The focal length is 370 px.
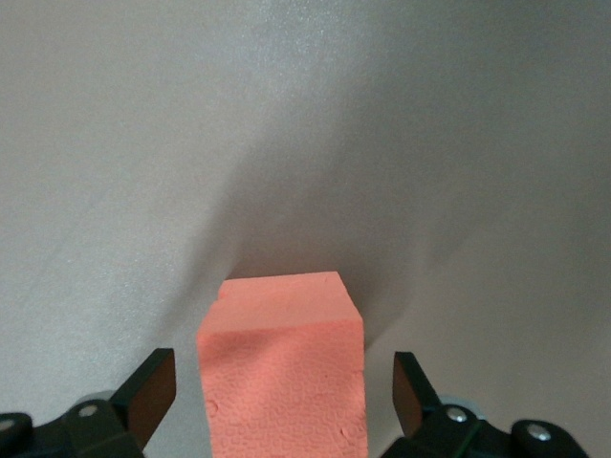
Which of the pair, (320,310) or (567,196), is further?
(567,196)

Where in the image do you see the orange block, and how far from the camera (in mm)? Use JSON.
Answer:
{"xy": [283, 371], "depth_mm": 127}

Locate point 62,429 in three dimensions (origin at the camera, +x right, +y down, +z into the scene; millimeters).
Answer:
(-65, 54, 99)

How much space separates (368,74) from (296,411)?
148 mm

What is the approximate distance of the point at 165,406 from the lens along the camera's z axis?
142 millimetres

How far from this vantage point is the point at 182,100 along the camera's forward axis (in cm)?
17.1

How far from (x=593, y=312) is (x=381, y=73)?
6.90 inches

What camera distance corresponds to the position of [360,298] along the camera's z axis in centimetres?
19.2

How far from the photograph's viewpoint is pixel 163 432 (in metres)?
0.199

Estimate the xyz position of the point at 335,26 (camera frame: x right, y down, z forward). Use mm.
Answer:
(14, -93, 170)

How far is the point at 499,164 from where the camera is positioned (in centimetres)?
18.5

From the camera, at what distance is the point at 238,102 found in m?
0.173

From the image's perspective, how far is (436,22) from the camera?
0.172 meters

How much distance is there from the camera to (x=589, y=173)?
189 millimetres

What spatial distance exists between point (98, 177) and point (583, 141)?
240 mm

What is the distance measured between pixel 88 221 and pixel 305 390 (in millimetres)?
130

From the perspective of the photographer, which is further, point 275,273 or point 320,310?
point 275,273
